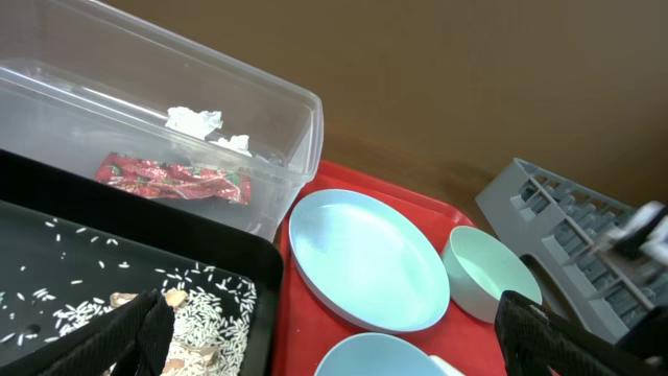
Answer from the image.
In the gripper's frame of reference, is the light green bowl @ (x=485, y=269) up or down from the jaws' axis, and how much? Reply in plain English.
For the arm to point straight at the light green bowl @ (x=485, y=269), its up/down shift in gripper coordinates is 21.1 cm down.
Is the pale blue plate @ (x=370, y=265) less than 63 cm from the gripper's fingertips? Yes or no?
yes
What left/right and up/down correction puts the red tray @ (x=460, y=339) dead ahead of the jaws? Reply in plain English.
The lateral and vertical move bringing the gripper in line with the red tray @ (x=460, y=339) is 12.7 cm to the right and 21.1 cm down.
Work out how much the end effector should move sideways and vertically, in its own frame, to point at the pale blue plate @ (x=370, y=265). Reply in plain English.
The in-plane displacement from the gripper axis to the pale blue plate @ (x=370, y=265) amounts to 3.8 cm to the right and 16.1 cm down.
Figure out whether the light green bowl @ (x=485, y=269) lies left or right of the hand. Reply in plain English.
To center on the light green bowl @ (x=485, y=269), the arm must translate right.
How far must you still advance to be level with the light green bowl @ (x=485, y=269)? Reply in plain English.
The approach-axis offset between the TCP and the light green bowl @ (x=485, y=269) is 27.2 cm.
